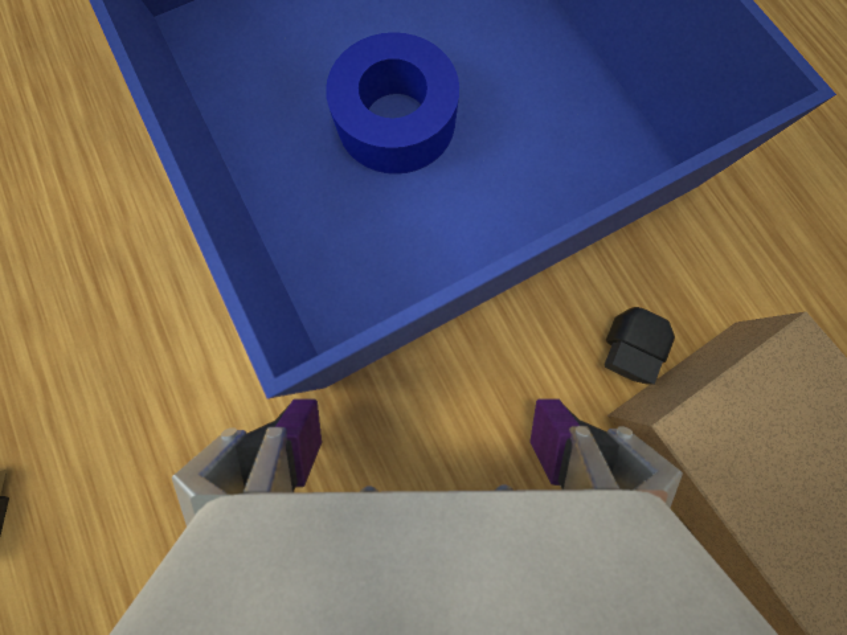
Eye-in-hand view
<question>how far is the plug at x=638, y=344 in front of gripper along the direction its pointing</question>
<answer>9 millimetres</answer>
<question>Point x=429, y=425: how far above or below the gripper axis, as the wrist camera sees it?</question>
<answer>down by 6 millimetres</answer>
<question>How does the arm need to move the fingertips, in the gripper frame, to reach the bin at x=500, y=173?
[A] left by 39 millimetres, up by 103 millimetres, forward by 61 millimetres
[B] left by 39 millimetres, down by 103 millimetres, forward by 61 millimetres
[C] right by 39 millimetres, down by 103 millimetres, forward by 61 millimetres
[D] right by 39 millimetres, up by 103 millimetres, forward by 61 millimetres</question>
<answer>[D]</answer>
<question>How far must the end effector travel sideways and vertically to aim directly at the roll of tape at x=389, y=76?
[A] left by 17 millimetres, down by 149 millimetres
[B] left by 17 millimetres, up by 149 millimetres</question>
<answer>[B]</answer>
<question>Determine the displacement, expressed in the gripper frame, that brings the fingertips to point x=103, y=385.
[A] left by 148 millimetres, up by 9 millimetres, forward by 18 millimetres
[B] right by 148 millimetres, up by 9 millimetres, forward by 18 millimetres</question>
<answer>[A]</answer>
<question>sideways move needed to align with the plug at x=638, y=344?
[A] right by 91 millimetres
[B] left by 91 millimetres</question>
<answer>[A]</answer>
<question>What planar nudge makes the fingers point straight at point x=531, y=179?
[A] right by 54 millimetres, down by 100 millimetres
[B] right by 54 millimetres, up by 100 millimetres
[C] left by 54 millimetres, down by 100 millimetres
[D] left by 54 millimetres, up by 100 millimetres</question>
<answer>[B]</answer>
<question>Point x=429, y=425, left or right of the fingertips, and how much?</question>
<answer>right by 1 millimetre</answer>
